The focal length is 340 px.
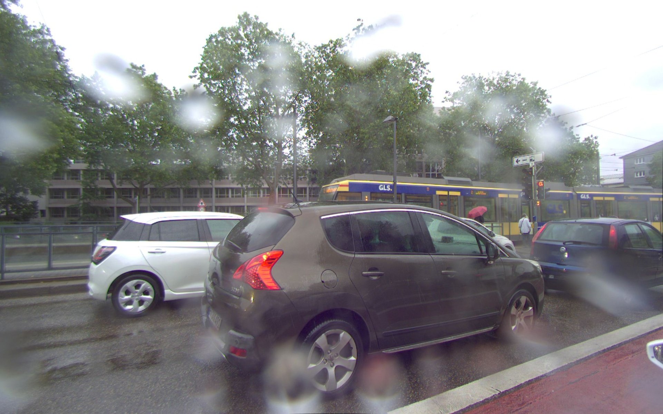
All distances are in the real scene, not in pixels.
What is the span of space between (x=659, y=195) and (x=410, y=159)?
29.8 metres

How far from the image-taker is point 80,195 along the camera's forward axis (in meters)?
55.1

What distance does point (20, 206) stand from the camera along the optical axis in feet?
174

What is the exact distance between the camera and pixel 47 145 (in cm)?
2495

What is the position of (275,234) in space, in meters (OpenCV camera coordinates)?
(-0.42, 0.17, 2.42)

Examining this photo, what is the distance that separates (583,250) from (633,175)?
92.0 metres

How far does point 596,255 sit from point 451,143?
43.9 metres

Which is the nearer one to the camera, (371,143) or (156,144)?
(371,143)

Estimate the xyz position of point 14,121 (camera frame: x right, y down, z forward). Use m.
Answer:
(-22.90, -6.03, 24.34)

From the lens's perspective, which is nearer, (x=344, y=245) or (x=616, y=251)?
(x=344, y=245)

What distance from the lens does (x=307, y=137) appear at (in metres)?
43.0

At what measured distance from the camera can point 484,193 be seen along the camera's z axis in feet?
57.9

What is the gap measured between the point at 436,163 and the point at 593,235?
4683cm

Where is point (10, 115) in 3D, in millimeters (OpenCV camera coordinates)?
(-22353, -6256, 23491)

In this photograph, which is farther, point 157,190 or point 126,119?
point 157,190

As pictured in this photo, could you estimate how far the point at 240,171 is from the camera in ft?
122

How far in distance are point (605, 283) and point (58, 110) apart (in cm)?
3475

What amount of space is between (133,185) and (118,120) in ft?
65.3

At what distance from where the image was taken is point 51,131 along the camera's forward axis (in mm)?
25262

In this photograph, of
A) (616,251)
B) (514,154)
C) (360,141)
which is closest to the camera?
(616,251)

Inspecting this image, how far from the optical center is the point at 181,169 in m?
51.2

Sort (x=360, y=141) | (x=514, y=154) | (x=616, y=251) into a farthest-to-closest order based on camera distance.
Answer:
(x=360, y=141)
(x=514, y=154)
(x=616, y=251)

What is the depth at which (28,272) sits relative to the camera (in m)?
6.80
